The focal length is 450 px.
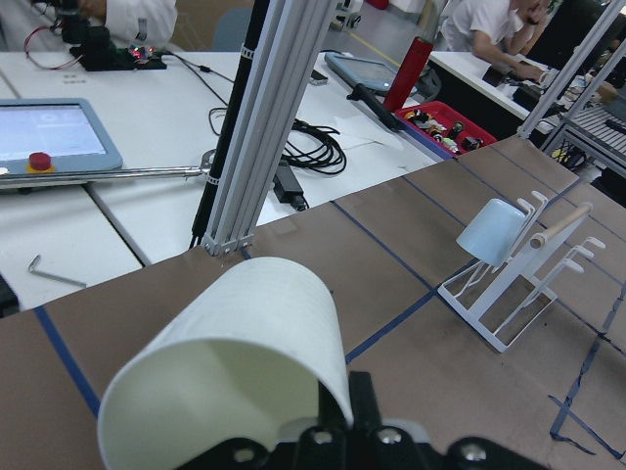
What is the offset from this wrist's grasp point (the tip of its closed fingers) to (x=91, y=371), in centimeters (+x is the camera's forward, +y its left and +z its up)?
(28.2, 23.1, -7.4)

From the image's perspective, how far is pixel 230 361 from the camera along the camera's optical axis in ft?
0.60

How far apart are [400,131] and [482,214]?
2.331 ft

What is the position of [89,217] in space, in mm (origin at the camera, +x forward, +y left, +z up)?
(682, 340, 29)

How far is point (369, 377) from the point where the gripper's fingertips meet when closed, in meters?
0.01

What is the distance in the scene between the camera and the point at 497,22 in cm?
250.2

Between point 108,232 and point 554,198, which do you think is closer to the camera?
point 108,232

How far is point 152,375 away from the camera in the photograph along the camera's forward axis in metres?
0.15

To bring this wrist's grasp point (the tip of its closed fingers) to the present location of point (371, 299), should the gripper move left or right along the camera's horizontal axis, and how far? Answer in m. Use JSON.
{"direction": "right", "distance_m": 0.069}

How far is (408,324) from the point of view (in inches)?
25.58

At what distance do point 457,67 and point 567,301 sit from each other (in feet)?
5.33

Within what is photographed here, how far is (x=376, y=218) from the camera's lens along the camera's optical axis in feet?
2.70

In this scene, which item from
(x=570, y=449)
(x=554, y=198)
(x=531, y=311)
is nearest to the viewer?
(x=570, y=449)

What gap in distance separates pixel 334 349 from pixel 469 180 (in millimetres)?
1022

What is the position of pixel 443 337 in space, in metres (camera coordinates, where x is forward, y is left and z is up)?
(0.656, -0.185, -0.145)

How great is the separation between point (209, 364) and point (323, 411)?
0.06 meters

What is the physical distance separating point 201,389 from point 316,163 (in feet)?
2.90

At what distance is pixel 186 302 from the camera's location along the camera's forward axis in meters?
0.54

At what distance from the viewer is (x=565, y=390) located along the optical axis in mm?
665

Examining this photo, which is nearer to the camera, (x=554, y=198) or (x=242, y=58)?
(x=242, y=58)

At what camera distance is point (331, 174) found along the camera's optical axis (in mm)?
1026

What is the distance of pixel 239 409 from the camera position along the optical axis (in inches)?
6.77

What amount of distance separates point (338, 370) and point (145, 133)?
2.840 ft

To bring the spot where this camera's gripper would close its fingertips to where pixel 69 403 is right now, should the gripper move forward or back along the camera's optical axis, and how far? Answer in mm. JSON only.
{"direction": "forward", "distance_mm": 253}

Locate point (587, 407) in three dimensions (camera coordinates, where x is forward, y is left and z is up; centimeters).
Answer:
(65.3, -39.3, -24.7)

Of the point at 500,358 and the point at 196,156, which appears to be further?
the point at 196,156

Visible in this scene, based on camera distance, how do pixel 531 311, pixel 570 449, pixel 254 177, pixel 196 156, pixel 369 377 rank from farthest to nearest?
pixel 196 156 → pixel 531 311 → pixel 570 449 → pixel 254 177 → pixel 369 377
